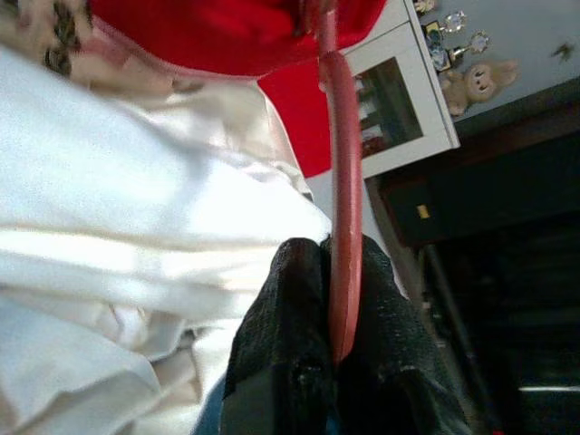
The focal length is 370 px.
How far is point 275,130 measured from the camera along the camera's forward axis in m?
0.31

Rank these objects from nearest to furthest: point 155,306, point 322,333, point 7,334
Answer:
point 322,333, point 7,334, point 155,306

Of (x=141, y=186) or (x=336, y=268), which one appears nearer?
(x=336, y=268)

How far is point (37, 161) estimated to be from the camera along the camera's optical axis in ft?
0.43

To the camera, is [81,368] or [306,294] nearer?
[306,294]

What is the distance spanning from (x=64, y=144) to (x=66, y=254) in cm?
4.2

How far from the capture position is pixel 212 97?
0.23 m

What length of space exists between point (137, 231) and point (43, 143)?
5.1 centimetres

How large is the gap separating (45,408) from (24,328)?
0.03m

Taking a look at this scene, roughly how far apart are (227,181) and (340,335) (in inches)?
5.94

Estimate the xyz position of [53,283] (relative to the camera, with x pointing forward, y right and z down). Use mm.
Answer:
(136, -88, 26)

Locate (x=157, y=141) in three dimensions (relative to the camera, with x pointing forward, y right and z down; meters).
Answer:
(0.172, -0.063, -0.034)

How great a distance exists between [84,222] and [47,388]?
2.42 inches

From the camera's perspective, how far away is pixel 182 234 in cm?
18.2

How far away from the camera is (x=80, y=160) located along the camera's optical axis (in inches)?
5.67

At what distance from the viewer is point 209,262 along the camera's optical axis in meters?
0.19

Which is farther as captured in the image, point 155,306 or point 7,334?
point 155,306

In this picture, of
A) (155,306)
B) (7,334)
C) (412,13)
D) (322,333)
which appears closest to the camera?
(322,333)

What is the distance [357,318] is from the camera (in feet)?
0.21

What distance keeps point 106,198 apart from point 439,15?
134.9 centimetres

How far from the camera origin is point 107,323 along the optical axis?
0.15 meters

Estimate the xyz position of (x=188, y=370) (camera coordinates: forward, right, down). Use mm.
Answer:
(199, -55, 85)

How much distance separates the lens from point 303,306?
0.07 metres
